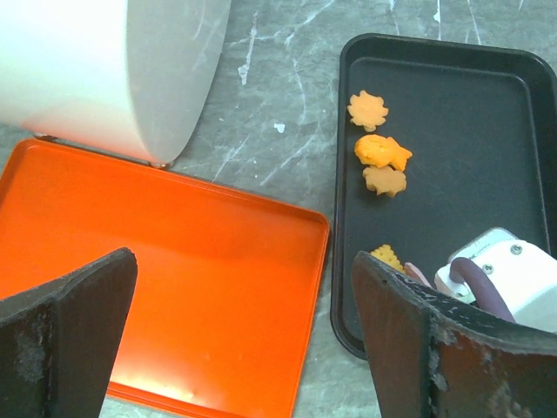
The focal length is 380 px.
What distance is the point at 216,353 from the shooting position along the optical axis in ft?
1.088

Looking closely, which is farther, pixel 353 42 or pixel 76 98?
pixel 353 42

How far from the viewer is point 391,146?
1.284ft

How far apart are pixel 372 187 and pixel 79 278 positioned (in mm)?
316

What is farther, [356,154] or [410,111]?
[410,111]

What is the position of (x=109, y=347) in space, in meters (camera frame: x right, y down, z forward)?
(-0.056, 0.046, 0.120)

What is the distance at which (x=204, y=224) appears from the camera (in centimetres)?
36.5

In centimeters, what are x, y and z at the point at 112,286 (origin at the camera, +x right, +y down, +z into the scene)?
(-5.6, 2.6, 12.3)

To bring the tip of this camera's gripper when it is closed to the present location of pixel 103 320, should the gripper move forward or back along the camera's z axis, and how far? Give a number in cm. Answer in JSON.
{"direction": "back", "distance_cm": 3.4}

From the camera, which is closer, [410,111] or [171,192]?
[171,192]

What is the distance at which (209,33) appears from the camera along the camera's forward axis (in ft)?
1.081

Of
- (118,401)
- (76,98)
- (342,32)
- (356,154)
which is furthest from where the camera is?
(342,32)

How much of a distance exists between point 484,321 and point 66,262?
358 mm

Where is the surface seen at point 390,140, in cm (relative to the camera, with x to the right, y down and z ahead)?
(11.5, -7.1, 39.7)

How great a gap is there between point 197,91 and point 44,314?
29.7 centimetres

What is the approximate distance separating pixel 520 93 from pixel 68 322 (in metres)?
0.515

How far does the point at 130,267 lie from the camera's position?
140mm

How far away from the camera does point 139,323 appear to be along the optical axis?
0.333 meters

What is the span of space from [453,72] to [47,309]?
48.3 cm

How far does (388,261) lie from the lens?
36.7 cm

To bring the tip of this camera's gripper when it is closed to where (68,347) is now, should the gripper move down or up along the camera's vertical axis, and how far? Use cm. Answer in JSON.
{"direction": "down", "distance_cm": 1.8}

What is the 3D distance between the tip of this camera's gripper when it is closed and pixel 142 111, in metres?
0.129

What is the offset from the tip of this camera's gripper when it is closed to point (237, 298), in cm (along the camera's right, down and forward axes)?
(-2.4, 6.5, 19.9)

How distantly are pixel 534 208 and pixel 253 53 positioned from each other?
348mm

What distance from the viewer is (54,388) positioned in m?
0.087

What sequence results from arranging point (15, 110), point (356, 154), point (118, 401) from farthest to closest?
point (356, 154)
point (118, 401)
point (15, 110)

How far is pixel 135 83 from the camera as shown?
205mm
